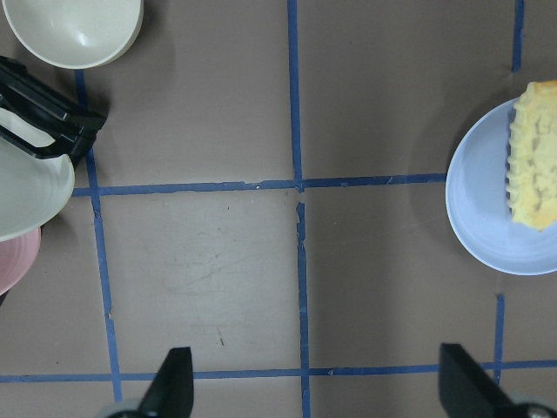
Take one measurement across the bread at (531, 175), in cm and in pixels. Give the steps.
True size: about 15.4 cm
Edges: (531, 83), (531, 226)
Size in the image = 226 - 83 = 143 px
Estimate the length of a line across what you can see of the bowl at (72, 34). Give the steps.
True size: about 12.0 cm
Edges: (15, 34), (137, 34)
Size in the image = 137 - 15 = 122 px
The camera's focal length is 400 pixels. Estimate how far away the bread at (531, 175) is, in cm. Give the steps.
Depth = focal length * true size / size in the image = 400 * 15.4 / 143 = 43.1 cm
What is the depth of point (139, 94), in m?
0.46
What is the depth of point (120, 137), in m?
0.46
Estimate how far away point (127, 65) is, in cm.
44.9
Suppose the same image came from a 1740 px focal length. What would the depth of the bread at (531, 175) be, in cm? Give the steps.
Depth = focal length * true size / size in the image = 1740 * 15.4 / 143 = 187.4 cm
